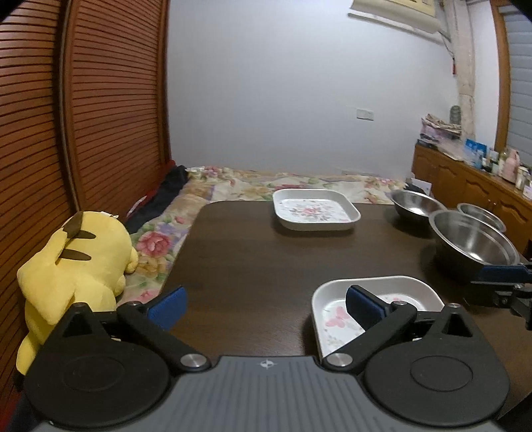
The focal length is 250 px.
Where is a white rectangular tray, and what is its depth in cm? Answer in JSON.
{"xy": [300, 209], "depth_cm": 45.0}
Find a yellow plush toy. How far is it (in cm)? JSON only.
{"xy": [83, 261], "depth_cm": 44.4}
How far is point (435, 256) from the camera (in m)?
0.330
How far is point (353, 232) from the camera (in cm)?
39.3
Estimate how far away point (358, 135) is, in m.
1.996
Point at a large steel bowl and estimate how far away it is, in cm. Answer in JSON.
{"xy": [414, 201], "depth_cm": 45.7}
